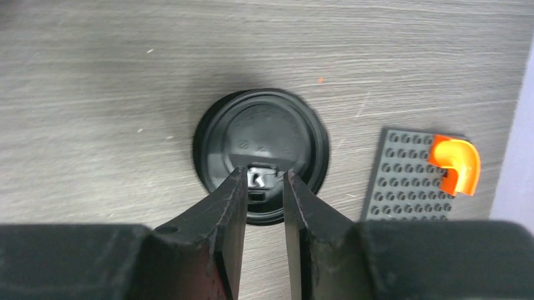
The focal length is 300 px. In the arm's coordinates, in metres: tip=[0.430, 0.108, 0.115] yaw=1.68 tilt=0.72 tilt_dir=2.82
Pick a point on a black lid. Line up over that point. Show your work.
Black lid: at (260, 132)
Going straight down, the gripper lands at: (237, 151)
Error right in the image: about 0.016 m
Error up in the image: about 0.012 m
Image right, in the arm's axes = (cos(yaw), sin(yaw)) = (cos(1.68), sin(1.68)) = (-0.109, 0.994)
Image up, in the arm's axes = (-sin(yaw), cos(yaw)) = (-0.994, -0.109)
Move = error right * image right + error up * image up = 0.016 * (-0.109, 0.994) + 0.012 * (-0.994, -0.109) = (-0.014, 0.015) m
Goal = tip + move = (0.430, 0.108) + (-0.014, 0.015) = (0.416, 0.123) m
Length of the move = sqrt((-0.014)^2 + 0.015^2) = 0.021 m
Lined up to begin with (within 0.02 m)? 0.021 >= 0.02, so no
